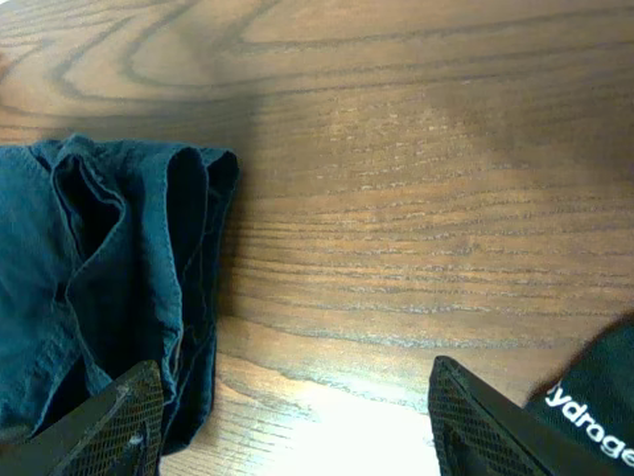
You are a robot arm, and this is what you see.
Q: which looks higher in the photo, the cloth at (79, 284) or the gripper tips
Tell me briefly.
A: In the photo, the cloth at (79, 284) appears higher than the gripper tips.
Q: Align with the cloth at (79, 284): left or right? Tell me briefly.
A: Left, as far as I can tell.
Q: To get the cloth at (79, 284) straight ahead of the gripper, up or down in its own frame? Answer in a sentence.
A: Move down.
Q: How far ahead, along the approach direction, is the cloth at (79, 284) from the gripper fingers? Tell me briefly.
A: About 12.1 centimetres.
